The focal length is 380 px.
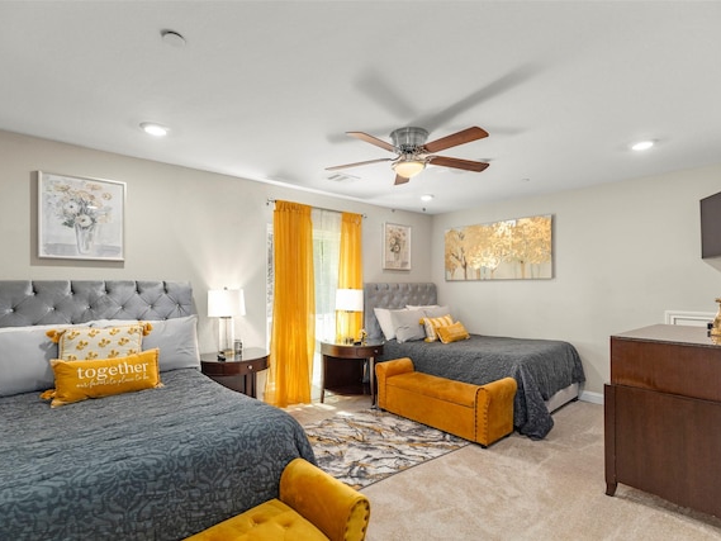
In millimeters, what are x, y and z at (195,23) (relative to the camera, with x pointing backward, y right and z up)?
(-1681, -724, 1086)

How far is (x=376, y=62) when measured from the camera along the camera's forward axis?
6.48 ft

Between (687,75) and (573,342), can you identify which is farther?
(573,342)

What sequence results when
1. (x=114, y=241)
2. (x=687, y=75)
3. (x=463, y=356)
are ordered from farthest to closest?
(x=463, y=356) > (x=114, y=241) > (x=687, y=75)

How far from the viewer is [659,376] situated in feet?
7.49

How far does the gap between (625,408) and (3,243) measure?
4434mm

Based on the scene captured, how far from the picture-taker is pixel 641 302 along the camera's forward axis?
4.13m

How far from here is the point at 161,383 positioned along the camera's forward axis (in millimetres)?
2566

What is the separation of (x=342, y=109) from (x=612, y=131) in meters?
2.03

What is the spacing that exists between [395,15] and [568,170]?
297 cm

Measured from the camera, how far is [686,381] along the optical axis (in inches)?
86.0

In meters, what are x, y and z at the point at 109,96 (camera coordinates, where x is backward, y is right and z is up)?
(-2.33, -1.53, 1.06)

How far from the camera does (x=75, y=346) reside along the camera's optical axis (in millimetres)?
2454

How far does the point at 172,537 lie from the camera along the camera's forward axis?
1.49 metres

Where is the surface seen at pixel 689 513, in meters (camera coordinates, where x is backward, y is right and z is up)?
(-2.28, 1.96, -1.45)

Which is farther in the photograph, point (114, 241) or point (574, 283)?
point (574, 283)

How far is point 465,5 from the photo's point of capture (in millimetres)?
1573

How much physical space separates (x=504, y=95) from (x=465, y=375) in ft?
8.62

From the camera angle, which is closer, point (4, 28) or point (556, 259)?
point (4, 28)

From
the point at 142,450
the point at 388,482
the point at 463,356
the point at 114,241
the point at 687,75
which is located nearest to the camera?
the point at 142,450

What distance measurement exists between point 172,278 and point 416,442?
8.82 ft

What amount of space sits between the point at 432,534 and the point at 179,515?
1368 mm

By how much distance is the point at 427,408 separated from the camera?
3.64 m
